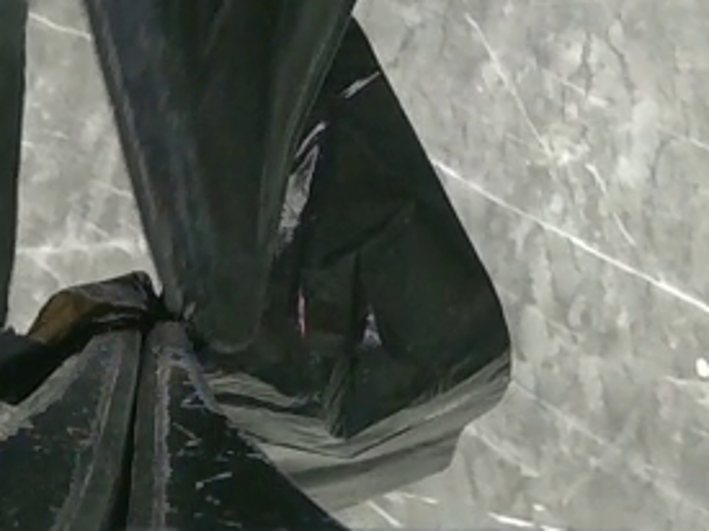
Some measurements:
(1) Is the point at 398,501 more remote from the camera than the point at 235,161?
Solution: yes
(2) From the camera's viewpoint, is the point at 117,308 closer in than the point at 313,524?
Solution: no
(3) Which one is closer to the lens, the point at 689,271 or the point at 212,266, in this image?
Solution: point at 212,266
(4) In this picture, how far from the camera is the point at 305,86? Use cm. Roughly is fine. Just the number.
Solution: 14
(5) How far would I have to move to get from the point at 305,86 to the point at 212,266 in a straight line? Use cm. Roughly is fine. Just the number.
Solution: 3
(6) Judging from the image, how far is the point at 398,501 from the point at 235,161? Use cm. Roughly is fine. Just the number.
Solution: 35
